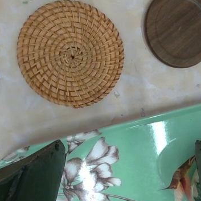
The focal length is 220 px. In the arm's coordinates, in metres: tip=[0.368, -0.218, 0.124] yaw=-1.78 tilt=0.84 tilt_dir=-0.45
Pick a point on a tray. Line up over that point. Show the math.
Tray: pixel (137, 157)
Going straight down, the gripper lands at: (110, 130)
Gap right in the image ≈ 0.034 m
Gap up in the image ≈ -0.035 m
Image right, in the arm's axes = (cos(yaw), sin(yaw)) = (cos(-1.78), sin(-1.78)) = (-0.208, -0.978)
Image up, in the arm's axes = (-sin(yaw), cos(yaw)) = (0.978, -0.208)
Move = gap right × image right + gap up × image up = 0.034 × (-0.208, -0.978) + (-0.035) × (0.978, -0.208) = (-0.041, -0.026) m
New position = tip + move = (0.368, -0.218) + (-0.041, -0.026) = (0.327, -0.244) m
Distance to move = √((-0.041)² + (-0.026)²) = 0.049 m
Lined up already (within 0.02 m)? 0.049 ≥ 0.02, so no
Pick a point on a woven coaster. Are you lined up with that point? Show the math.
Woven coaster: pixel (70, 53)
Going straight down, the gripper lands at: (110, 130)
Gap right in the image ≈ -0.040 m
Gap up in the image ≈ 0.082 m
Image right, in the arm's axes = (cos(yaw), sin(yaw)) = (cos(-1.78), sin(-1.78)) = (-0.208, -0.978)
Image up, in the arm's axes = (-sin(yaw), cos(yaw)) = (0.978, -0.208)
Move = gap right × image right + gap up × image up = -0.040 × (-0.208, -0.978) + 0.082 × (0.978, -0.208) = (0.089, 0.022) m
New position = tip + move = (0.368, -0.218) + (0.089, 0.022) = (0.457, -0.196) m
Distance to move = √(0.089² + 0.022²) = 0.092 m
Lined up (within 0.02 m)? 0.092 ≥ 0.02, so no
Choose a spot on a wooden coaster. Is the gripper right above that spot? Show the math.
Wooden coaster: pixel (180, 19)
Going straight down, the gripper lands at: (110, 130)
Gap right in the image ≈ 0.083 m
Gap up in the image ≈ 0.125 m
Image right, in the arm's axes = (cos(yaw), sin(yaw)) = (cos(-1.78), sin(-1.78)) = (-0.208, -0.978)
Image up, in the arm's axes = (-sin(yaw), cos(yaw)) = (0.978, -0.208)
Move = gap right × image right + gap up × image up = 0.083 × (-0.208, -0.978) + 0.125 × (0.978, -0.208) = (0.105, -0.107) m
New position = tip + move = (0.368, -0.218) + (0.105, -0.107) = (0.473, -0.325) m
Distance to move = √(0.105² + (-0.107)²) = 0.150 m
Lined up (within 0.02 m)? 0.150 ≥ 0.02, so no
